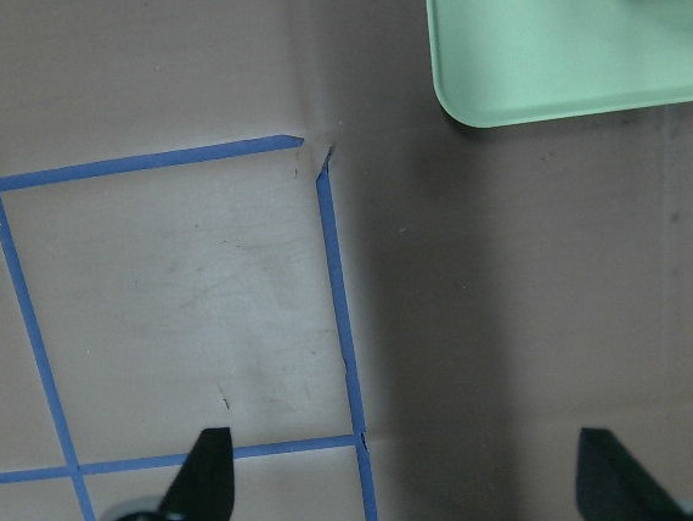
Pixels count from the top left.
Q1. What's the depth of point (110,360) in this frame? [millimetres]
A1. about 446 mm

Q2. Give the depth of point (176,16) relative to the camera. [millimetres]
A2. about 385 mm

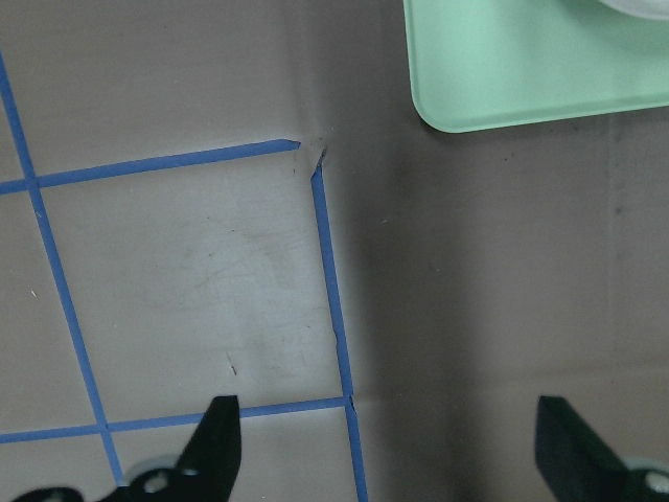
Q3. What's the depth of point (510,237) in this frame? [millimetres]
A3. about 417 mm

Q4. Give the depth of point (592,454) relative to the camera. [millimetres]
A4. about 114 mm

